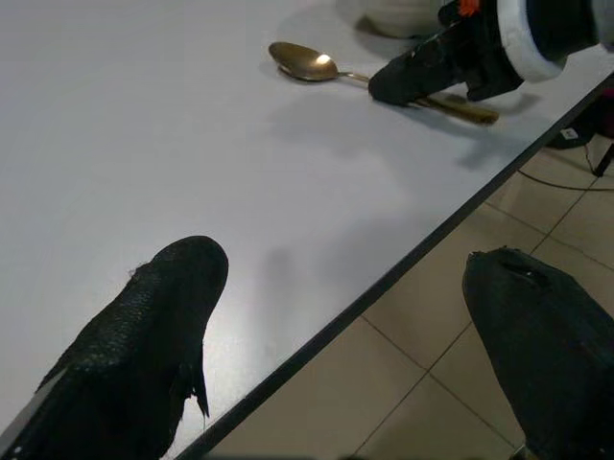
1. Tell me the distance from the viewpoint to point (568,347).
1. 205 mm
2. 65 mm
3. 116 mm
2
2. Tell me the distance from the viewpoint to point (28,276).
1. 140 mm
2. 277 mm
3. 197 mm
3
3. Tell me the distance from the viewpoint to point (366,200).
1. 338 mm
2. 221 mm
2
4. Tell me the distance from the viewpoint to point (570,110).
1. 124 mm
2. 257 mm
2
5. Tell me the distance from the viewpoint to point (501,158).
1. 232 mm
2. 391 mm
1
6. Tell me the distance from the viewpoint to point (446,91).
1. 275 mm
2. 402 mm
3. 187 mm
4. 128 mm
1
